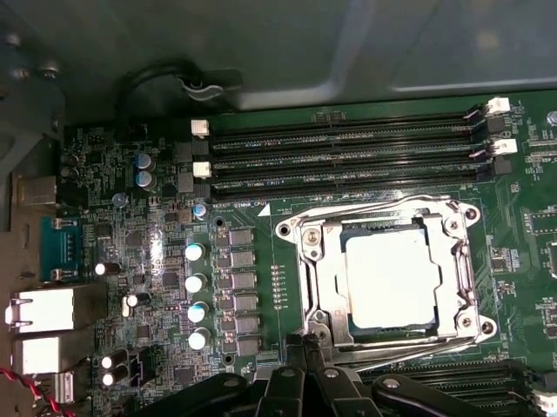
[INFO] the cpu cover seen at x=380, y=219 observed depth: 0.17 meters.
[INFO] the point at x=464, y=323 depth value: 0.16 meters.
[INFO] distance from camera to the point at x=506, y=140: 0.16 meters.
[INFO] the point at x=122, y=124 observed depth: 0.16 meters.
[INFO] sensor-to-point at x=104, y=334 distance: 0.17 meters.
[INFO] depth of the point at x=187, y=354: 0.17 meters.
[INFO] the point at x=271, y=126 camera depth: 0.18 meters.
